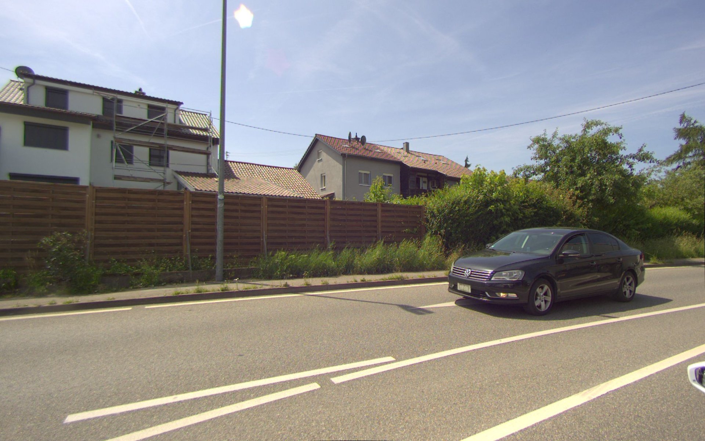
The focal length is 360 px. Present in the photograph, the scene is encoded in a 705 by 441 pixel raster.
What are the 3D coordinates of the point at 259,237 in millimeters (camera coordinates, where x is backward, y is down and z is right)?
(-9557, 363, -2526)

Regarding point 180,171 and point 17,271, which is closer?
point 17,271

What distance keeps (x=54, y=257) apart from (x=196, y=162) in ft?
59.7

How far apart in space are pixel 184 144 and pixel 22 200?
17784 millimetres

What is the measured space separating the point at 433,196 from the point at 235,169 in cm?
1758

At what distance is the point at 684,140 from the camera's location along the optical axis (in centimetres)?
3478

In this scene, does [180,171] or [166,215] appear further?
[180,171]

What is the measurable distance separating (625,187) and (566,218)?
349 cm

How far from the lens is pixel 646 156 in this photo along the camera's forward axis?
1562cm

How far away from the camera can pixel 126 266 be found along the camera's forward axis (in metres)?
7.95

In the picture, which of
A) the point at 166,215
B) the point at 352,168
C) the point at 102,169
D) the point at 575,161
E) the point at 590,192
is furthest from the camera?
the point at 352,168

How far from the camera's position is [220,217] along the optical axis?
29.4 ft

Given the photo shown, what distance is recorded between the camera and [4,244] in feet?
22.7

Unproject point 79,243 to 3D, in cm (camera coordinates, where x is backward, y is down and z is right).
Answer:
(-753, 41, -573)

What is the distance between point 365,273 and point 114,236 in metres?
5.86

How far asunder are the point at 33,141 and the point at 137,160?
4947mm

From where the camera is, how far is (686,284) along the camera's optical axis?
937 cm

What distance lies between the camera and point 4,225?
6.93 m

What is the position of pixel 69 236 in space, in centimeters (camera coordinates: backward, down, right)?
(-744, 26, -589)

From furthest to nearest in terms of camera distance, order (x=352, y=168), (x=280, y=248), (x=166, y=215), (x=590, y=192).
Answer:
(x=352, y=168), (x=590, y=192), (x=280, y=248), (x=166, y=215)

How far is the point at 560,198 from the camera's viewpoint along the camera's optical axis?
14985mm

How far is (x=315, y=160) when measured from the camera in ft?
117

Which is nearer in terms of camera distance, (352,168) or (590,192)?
(590,192)
